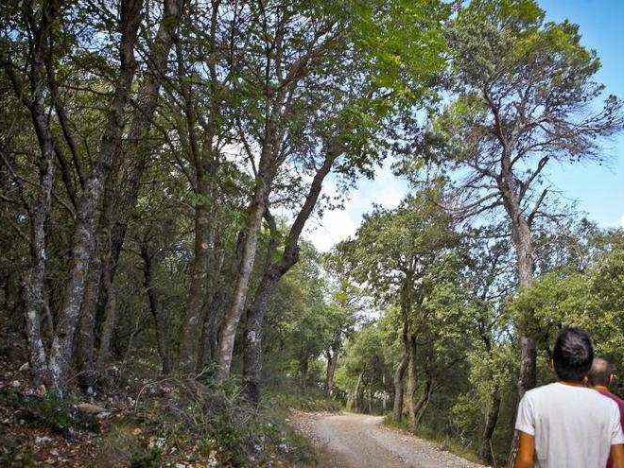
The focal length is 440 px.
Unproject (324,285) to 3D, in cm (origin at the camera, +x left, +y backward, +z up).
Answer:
(-107, -3478, -401)

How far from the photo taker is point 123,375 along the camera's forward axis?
400 inches

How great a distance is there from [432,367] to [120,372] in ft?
70.7

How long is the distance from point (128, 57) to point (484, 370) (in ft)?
57.5

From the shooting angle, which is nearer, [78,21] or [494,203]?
[78,21]

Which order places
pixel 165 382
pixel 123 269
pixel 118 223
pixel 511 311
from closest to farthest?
pixel 165 382 < pixel 118 223 < pixel 511 311 < pixel 123 269

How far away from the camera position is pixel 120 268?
1592 centimetres

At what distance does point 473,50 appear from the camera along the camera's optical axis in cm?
1271

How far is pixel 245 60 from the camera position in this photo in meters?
8.60

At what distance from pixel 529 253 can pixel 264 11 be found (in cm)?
1097

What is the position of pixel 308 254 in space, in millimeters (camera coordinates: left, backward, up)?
(152, -28756, -1350)

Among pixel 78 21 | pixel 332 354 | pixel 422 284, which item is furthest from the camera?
pixel 332 354

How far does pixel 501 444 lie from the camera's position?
95.1 ft

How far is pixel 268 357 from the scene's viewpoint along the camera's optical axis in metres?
32.0

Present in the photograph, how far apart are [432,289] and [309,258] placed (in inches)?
497

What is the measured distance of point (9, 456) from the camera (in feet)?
14.1

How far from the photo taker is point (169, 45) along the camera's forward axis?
309 inches

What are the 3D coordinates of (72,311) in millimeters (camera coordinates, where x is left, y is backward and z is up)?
(2987, -5871, -975)

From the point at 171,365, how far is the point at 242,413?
11.1 m

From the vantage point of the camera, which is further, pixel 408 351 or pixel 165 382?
pixel 408 351

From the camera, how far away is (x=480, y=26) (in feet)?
40.8

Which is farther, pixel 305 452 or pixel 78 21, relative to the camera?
pixel 305 452

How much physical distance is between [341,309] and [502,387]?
18934 millimetres
